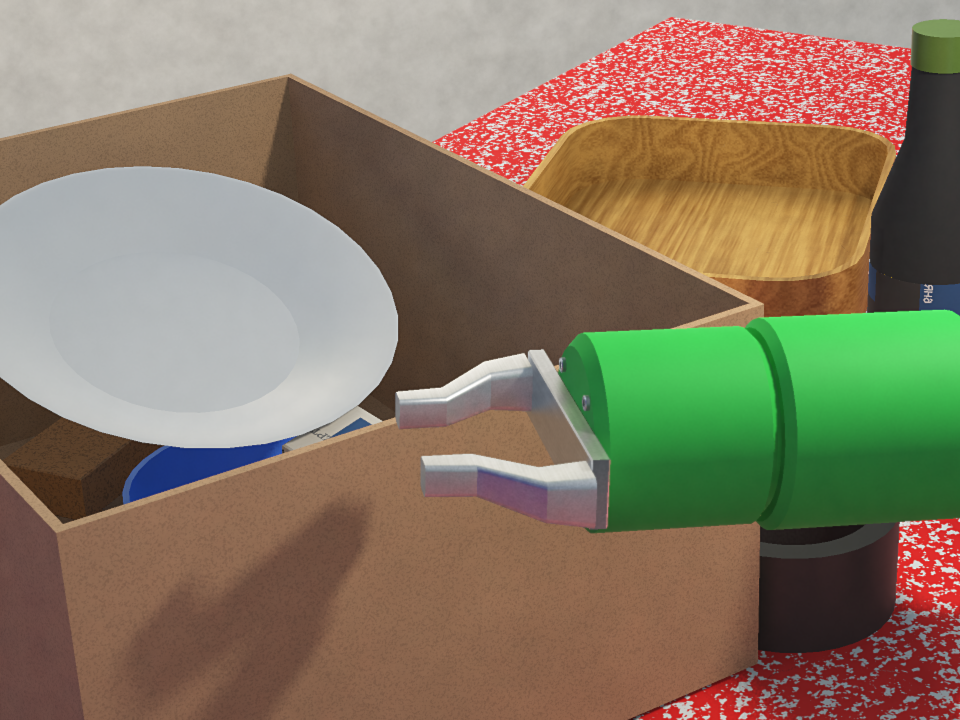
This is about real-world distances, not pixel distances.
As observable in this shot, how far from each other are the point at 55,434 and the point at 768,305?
15.79 inches

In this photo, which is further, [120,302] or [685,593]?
[120,302]

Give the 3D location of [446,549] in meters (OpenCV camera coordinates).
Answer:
(-0.013, 0.071, 0.765)

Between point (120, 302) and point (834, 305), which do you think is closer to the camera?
point (120, 302)

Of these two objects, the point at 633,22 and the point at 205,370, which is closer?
the point at 205,370

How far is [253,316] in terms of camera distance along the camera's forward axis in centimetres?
97.0

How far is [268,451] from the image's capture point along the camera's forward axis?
3.311ft

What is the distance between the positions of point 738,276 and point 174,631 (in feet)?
1.745

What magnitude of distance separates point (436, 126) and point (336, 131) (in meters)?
2.776

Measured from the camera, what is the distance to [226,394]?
36.34 inches

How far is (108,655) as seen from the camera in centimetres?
69.8

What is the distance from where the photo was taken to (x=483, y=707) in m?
0.804

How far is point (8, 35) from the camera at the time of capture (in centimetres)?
355.8

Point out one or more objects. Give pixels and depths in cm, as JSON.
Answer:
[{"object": "plate", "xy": [187, 308], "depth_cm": 96.4}]

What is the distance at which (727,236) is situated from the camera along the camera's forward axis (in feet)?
4.364

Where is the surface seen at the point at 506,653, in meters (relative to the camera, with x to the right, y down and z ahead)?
(0.010, 0.115, 0.800)

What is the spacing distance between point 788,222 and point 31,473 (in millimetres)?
559

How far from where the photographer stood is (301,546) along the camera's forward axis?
0.727 m
